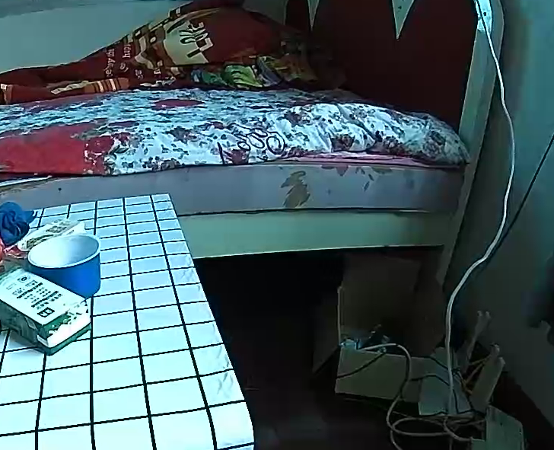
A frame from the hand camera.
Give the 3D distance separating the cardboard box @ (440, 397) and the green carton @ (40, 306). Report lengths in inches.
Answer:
33.4 inches
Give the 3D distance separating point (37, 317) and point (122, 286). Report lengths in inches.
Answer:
5.1 inches
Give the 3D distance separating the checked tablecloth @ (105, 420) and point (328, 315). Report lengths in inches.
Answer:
33.0 inches
